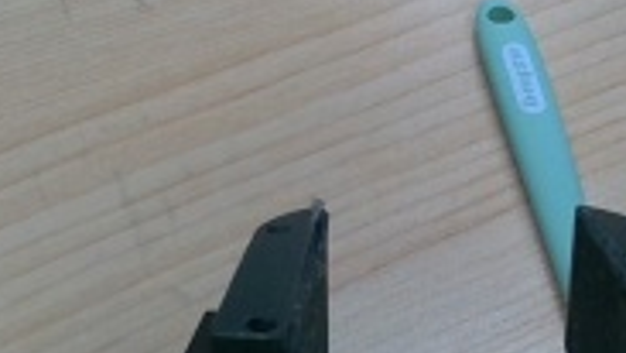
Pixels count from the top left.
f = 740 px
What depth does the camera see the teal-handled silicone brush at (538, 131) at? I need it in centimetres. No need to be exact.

18cm

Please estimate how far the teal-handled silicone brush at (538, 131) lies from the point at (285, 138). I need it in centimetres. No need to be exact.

6cm

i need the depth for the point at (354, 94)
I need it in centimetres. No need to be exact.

20cm

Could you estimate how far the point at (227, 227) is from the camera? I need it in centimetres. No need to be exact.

18cm

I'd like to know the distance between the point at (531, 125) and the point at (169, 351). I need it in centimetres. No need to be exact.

10cm

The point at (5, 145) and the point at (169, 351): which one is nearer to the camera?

the point at (169, 351)

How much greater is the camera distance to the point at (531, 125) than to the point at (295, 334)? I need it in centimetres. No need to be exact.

10cm

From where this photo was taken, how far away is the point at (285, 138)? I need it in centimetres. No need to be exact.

19cm

